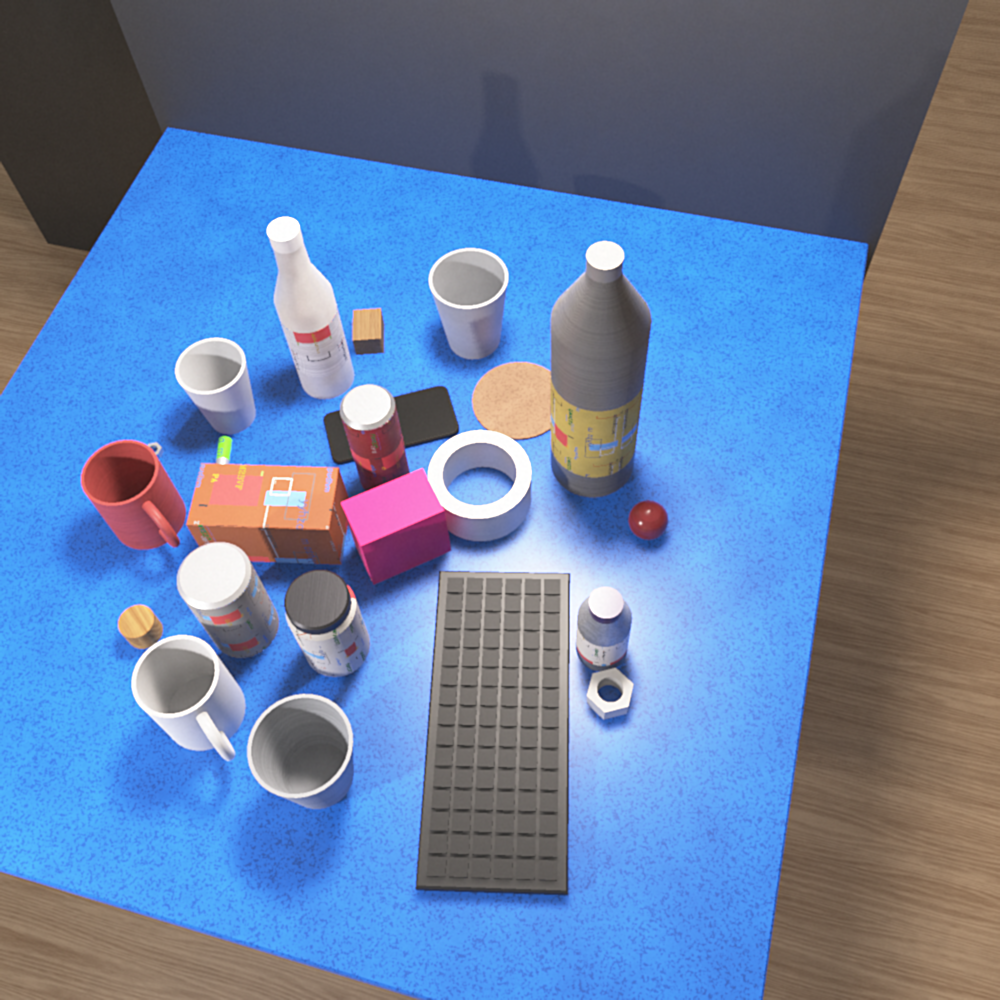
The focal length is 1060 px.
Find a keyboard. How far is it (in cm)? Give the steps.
Location: (498, 736)
Opposite edges: (491, 892), (502, 572)
Size in the image = √((502 - 491)² + (892 - 572)²) = 320 px
Real size ≈ 29.8 cm
Distance from the camera = focal length · real size / size in the image = 1060 · 29.8 / 320 = 98.7 cm
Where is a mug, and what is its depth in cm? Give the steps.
Location: (182, 686)
Opposite edges: (148, 649), (232, 735)
Size in the image = √((232 - 148)² + (735 - 649)²) = 120 px
Real size ≈ 11.2 cm
Distance from the camera = focal length · real size / size in the image = 1060 · 11.2 / 120 = 98.9 cm
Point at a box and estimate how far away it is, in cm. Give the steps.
Location: (271, 511)
Opposite edges: (190, 510), (344, 516)
Size in the image = √((344 - 190)² + (516 - 510)²) = 154 px
Real size ≈ 14.9 cm
Distance from the camera = focal length · real size / size in the image = 1060 · 14.9 / 154 = 102.6 cm
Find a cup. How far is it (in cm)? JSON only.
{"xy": [303, 751], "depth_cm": 97.2}
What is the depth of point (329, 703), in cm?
90.4
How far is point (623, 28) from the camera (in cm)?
110.5
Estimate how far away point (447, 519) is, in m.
1.065
